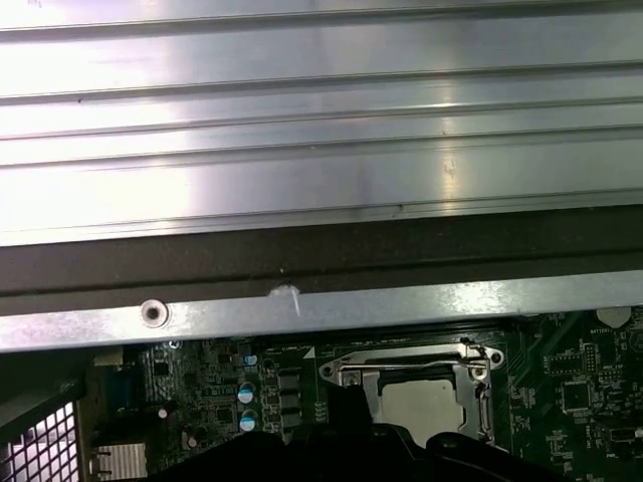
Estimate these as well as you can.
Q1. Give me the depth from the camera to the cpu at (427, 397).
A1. 8.3 inches

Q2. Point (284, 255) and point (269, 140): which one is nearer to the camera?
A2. point (284, 255)

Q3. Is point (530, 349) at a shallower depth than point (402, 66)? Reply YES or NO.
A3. NO

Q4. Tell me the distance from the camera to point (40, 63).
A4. 5.8 inches

